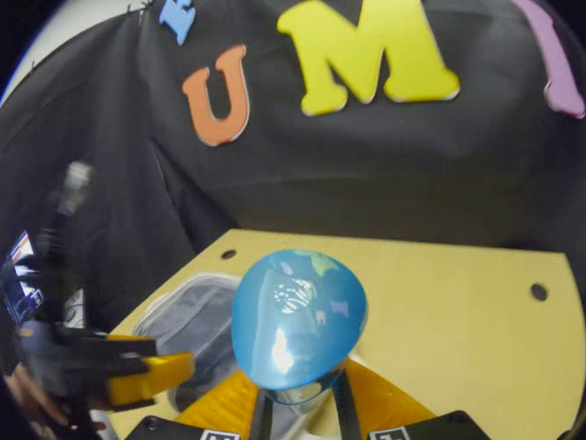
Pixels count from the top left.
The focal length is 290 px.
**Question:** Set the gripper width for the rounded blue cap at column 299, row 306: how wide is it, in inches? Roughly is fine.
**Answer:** Width-wise, the rounded blue cap at column 299, row 306 comes in at 2 inches.

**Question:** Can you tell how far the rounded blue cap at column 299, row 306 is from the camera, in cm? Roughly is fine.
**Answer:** From the lens, the rounded blue cap at column 299, row 306 is about 9 centimeters away.

